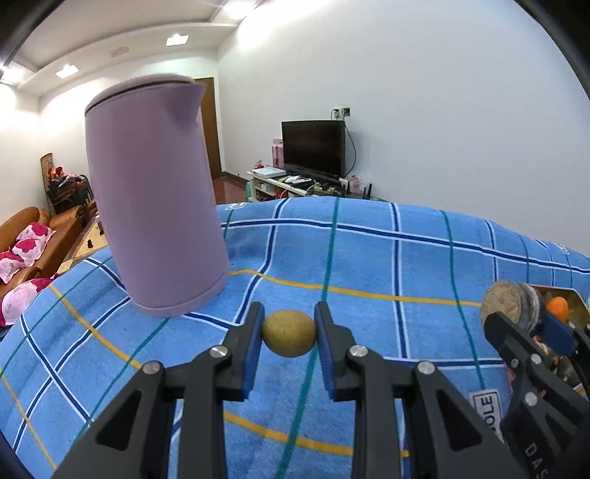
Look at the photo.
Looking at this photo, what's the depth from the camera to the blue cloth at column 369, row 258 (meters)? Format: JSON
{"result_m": 0.249}
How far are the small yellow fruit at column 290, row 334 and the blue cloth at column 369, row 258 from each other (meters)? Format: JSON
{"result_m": 0.179}
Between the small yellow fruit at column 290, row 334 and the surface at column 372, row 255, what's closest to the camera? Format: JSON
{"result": "small yellow fruit at column 290, row 334"}
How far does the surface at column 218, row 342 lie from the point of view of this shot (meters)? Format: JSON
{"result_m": 0.181}
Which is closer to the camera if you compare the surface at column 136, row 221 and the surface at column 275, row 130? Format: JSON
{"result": "surface at column 136, row 221"}
